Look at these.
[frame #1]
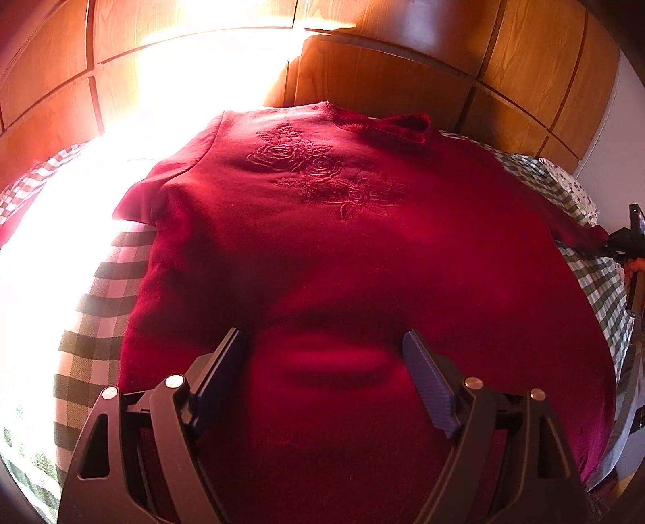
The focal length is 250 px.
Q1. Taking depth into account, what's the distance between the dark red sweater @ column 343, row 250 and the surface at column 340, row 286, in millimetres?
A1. 27

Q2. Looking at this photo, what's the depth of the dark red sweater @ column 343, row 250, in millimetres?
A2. 151

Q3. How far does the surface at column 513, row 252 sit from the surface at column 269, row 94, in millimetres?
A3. 442

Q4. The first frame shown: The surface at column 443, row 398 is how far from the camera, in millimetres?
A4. 71

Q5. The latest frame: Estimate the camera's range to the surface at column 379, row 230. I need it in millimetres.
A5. 167

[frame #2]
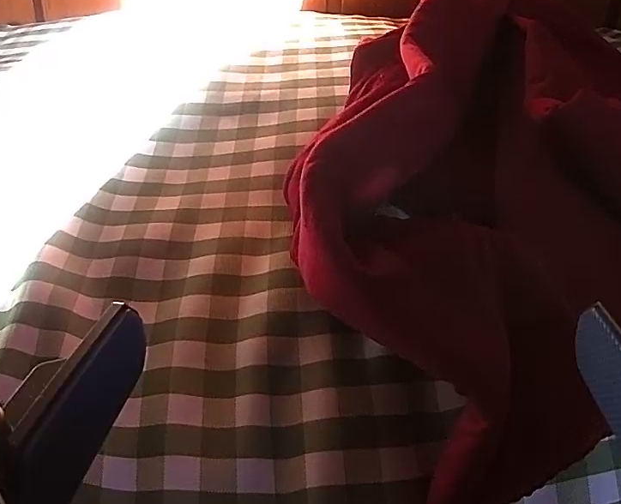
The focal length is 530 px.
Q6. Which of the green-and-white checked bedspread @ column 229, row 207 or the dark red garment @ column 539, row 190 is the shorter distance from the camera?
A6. dark red garment

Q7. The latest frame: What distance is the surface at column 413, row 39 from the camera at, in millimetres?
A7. 314

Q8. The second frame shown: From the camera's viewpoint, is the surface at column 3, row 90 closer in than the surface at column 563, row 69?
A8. No.

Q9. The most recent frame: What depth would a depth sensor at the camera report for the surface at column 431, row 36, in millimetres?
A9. 320

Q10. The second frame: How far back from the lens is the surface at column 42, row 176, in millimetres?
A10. 327

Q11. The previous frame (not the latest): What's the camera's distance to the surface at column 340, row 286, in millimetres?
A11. 134

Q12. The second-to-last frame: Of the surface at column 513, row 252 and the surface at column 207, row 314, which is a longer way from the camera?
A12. surface at column 513, row 252

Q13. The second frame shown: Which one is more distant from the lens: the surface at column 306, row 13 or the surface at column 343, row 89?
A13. surface at column 306, row 13

